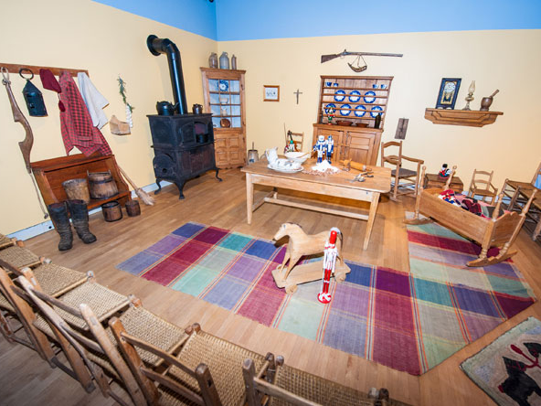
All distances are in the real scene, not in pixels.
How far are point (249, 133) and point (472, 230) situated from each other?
17.3ft

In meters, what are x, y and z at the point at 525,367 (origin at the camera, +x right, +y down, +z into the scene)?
(1.82, 1.17, 1.64)

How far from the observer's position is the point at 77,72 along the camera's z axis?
352cm

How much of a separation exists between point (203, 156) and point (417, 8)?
15.7 feet

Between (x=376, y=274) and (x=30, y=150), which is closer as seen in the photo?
(x=376, y=274)

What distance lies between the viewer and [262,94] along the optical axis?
599cm

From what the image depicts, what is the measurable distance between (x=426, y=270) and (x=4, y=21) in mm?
5434

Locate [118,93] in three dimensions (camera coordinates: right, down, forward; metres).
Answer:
(-2.45, -1.77, 4.09)

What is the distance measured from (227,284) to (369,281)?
4.82 feet

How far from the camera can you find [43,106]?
10.4 feet

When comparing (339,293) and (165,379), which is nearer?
(165,379)

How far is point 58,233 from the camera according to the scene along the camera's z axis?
3.16 meters

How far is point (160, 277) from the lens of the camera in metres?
2.57

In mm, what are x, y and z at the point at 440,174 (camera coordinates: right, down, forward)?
(3135, -529, 4287)

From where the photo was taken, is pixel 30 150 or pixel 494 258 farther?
pixel 30 150

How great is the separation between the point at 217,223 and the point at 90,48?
10.1 feet

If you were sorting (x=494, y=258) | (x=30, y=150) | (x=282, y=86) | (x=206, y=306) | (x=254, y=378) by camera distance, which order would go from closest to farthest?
(x=254, y=378) → (x=206, y=306) → (x=494, y=258) → (x=30, y=150) → (x=282, y=86)

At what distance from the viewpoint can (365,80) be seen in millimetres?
4999

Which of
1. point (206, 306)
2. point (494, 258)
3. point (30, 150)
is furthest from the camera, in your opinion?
point (30, 150)

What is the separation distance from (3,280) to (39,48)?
3212 mm

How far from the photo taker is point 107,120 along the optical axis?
388 centimetres

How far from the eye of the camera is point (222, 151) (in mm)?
5996

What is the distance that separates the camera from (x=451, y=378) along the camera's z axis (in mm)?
1618
